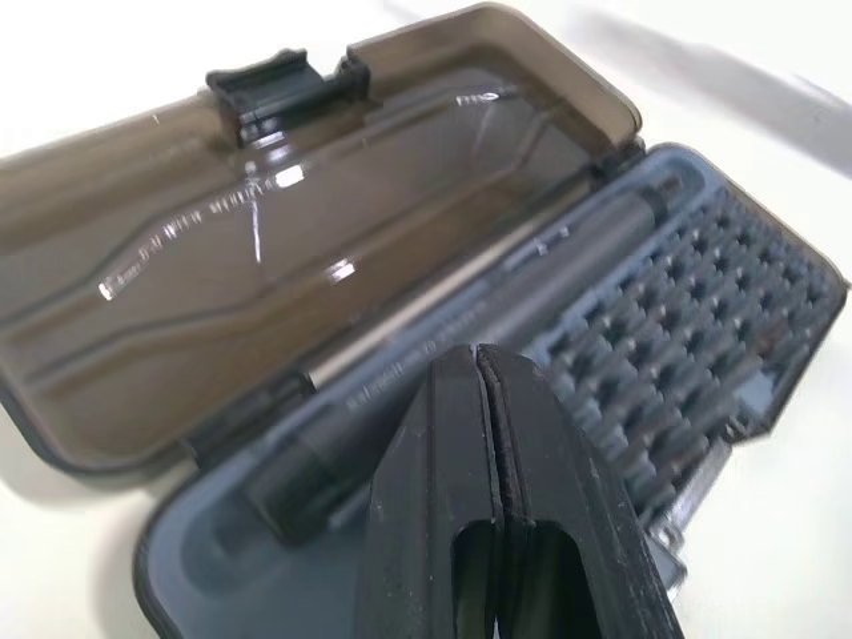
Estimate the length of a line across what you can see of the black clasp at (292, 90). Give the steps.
Actual size: about 2.1 cm
Edges: (278, 53), (304, 120)
Size in the image = sqrt((304 - 278)^2 + (120 - 53)^2) = 72 px
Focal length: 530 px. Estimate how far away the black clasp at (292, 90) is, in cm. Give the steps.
Distance = focal length * actual size / size in the image = 530 * 2.1 / 72 = 15.5 cm
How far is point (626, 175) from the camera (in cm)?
15.9
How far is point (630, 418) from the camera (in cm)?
12.0
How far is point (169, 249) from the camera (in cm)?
14.1
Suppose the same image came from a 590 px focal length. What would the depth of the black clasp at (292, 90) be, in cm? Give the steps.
Distance = focal length * actual size / size in the image = 590 * 2.1 / 72 = 17.2 cm
